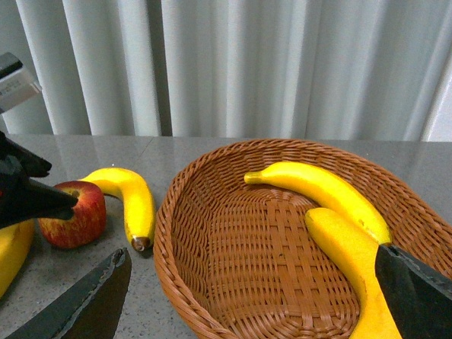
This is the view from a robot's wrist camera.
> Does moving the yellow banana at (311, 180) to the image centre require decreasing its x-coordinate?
Yes.
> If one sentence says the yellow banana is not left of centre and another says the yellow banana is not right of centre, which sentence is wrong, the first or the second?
The second.
